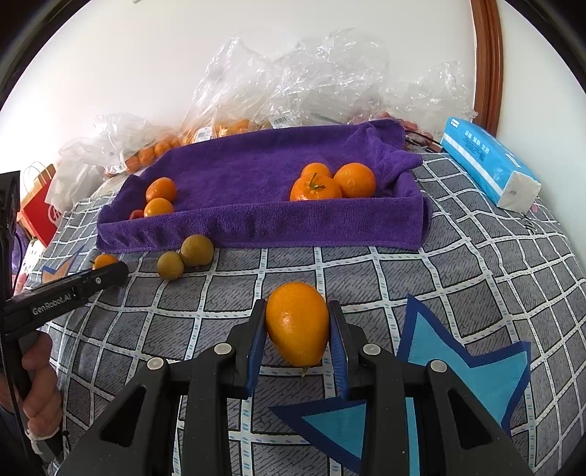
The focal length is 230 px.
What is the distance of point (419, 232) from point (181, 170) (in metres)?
0.33

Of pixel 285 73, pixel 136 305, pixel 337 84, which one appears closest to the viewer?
pixel 136 305

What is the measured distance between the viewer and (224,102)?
0.35 meters

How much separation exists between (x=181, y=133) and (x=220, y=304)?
1.390ft

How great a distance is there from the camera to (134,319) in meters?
0.14

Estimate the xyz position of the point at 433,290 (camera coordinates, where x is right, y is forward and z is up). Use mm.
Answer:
(93, 134, -28)

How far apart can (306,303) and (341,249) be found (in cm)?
8.2

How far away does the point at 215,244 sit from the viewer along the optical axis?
0.598ft

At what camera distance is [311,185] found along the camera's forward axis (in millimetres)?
168

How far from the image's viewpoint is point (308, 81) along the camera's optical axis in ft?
0.94

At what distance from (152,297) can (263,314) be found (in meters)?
0.11

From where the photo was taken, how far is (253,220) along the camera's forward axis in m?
0.17

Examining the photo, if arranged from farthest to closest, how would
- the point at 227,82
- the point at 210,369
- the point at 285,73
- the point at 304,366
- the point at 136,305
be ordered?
the point at 227,82
the point at 285,73
the point at 136,305
the point at 304,366
the point at 210,369

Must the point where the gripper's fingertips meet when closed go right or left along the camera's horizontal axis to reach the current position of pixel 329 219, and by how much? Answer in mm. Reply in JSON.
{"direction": "right", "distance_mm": 22}

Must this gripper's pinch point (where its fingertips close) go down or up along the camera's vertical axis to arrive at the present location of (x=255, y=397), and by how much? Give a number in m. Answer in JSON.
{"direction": "down", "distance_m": 0.039}

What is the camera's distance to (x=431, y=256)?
0.15 m

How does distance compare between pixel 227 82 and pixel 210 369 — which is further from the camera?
pixel 227 82

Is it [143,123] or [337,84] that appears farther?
[143,123]

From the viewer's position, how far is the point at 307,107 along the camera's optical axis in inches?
12.40

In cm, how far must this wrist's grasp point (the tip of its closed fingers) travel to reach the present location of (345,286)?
3.7

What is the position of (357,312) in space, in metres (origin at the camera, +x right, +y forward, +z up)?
(0.037, 0.134, -0.039)

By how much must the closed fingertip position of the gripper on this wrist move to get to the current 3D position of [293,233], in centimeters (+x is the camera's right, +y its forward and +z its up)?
(-0.4, 4.1, 4.9)

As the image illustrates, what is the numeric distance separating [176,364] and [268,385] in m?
0.06

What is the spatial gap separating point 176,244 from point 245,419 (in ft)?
0.51

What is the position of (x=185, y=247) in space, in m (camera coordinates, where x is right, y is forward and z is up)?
(-0.088, 0.162, 0.002)

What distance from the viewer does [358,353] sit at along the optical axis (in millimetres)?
74
